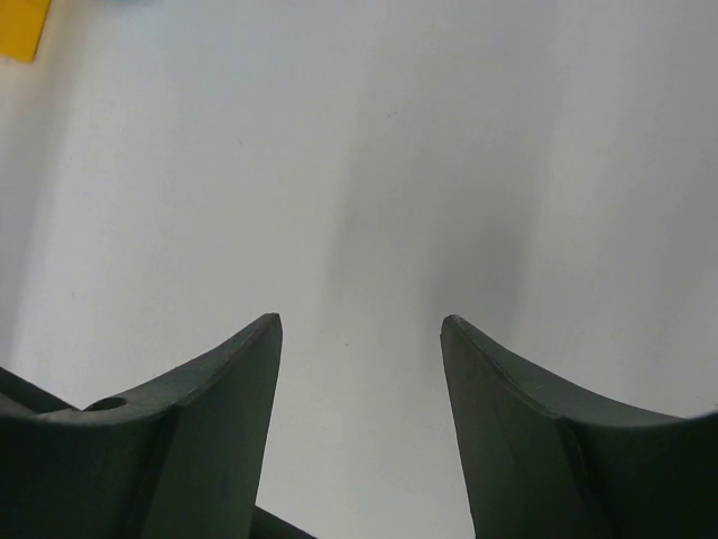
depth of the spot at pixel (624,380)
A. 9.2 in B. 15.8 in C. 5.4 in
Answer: A.
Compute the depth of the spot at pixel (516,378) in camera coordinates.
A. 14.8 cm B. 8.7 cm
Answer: B.
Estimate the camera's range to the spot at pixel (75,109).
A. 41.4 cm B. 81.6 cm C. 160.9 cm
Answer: A.
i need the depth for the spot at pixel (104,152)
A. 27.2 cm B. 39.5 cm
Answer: B.
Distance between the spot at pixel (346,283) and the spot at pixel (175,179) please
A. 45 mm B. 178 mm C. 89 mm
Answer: B.
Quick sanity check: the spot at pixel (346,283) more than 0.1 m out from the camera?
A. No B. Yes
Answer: B.
